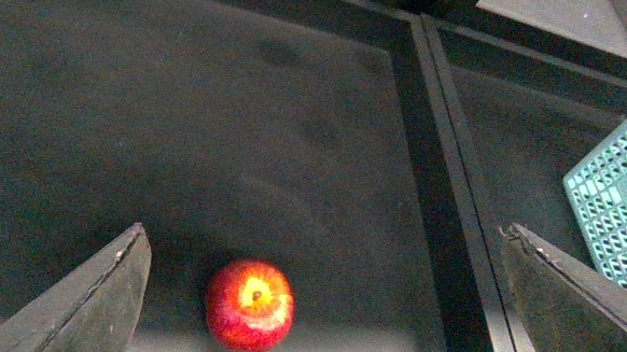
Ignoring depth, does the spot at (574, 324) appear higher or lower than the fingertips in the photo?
lower
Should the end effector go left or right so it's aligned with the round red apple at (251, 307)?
left
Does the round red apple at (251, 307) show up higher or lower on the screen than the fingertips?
lower
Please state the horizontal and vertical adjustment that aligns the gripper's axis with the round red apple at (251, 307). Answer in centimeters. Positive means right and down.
[-3.5, 23.1]
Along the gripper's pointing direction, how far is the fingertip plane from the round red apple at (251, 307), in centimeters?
16.3
